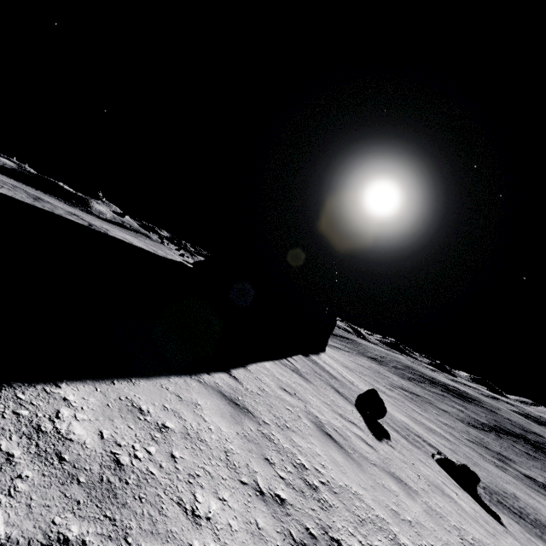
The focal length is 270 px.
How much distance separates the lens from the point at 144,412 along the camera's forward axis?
2559 millimetres

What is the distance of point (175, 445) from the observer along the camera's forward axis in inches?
95.3

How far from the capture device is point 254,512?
91.0 inches

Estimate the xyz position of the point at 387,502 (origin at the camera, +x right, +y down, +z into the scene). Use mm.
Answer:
(1803, 3599, 4289)

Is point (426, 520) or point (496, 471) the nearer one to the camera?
point (426, 520)

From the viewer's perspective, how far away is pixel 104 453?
1.90 meters

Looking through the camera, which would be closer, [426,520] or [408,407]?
[426,520]

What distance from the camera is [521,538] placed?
8680mm

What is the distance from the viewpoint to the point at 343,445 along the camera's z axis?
542cm

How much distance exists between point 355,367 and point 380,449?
3148 cm

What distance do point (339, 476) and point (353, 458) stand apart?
50.4 inches

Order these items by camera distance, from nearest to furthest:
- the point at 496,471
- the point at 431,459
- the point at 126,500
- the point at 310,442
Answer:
the point at 126,500 → the point at 310,442 → the point at 431,459 → the point at 496,471

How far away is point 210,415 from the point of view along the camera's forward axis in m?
3.29

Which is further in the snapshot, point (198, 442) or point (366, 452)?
point (366, 452)

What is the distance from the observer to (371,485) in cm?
447

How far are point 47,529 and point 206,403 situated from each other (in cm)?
221

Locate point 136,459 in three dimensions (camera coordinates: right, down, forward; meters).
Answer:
(-1.01, 1.38, 2.03)

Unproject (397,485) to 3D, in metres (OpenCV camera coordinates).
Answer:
(2.39, 4.09, 5.25)

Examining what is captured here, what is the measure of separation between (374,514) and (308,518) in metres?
1.59

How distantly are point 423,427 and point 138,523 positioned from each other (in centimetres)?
2545

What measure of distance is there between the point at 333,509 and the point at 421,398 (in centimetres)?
4253

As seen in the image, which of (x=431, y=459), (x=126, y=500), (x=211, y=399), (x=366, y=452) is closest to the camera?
(x=126, y=500)

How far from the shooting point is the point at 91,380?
248 centimetres
